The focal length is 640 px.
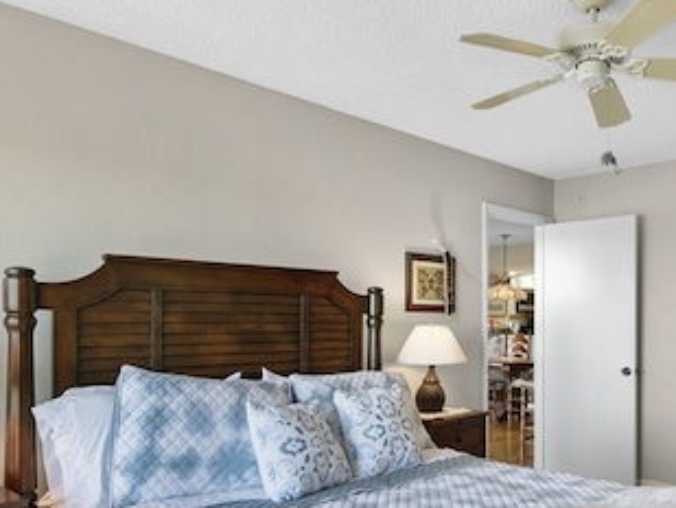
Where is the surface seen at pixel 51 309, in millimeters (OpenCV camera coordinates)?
(-1040, 230, 2638)

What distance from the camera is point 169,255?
10.1 feet

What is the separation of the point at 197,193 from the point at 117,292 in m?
0.63

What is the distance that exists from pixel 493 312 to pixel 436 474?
6632 mm

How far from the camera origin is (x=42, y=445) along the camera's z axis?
2527 mm

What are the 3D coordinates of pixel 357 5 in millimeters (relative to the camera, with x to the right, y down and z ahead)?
(102, -909, 2524)

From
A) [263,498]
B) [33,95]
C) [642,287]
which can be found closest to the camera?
[263,498]

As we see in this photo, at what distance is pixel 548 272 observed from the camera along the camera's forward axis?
188 inches

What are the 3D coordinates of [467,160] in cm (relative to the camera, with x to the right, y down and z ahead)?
(92, -63, 442)

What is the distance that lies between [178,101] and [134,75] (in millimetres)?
198

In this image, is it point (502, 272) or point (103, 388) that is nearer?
point (103, 388)

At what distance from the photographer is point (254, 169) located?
134 inches

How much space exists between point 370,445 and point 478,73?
1776 millimetres

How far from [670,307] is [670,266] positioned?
12.0 inches

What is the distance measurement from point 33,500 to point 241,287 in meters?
1.20

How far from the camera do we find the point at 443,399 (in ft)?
12.0

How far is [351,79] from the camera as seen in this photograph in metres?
3.25

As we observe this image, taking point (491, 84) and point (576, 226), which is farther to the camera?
point (576, 226)

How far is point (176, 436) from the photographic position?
2.32 m

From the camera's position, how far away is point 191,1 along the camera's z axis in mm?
2637

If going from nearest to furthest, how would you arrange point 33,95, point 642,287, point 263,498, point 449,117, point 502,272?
1. point 263,498
2. point 33,95
3. point 449,117
4. point 642,287
5. point 502,272

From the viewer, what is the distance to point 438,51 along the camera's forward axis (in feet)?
9.34

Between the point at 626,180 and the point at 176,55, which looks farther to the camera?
the point at 626,180
